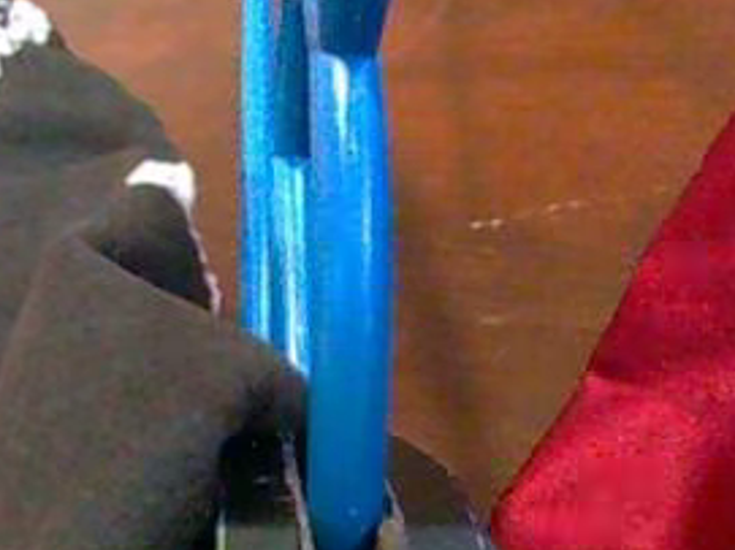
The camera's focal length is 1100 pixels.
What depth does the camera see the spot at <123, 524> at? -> About 3.1 inches.
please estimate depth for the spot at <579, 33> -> The spot at <579, 33> sits about 11.2 inches away.
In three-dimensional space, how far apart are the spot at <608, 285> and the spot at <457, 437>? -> Looks like 1.8 inches.
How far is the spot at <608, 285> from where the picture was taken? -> Around 8.8 inches.
